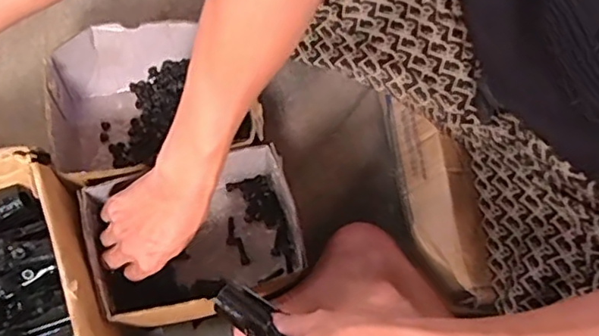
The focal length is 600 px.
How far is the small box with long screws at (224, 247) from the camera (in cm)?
61.2
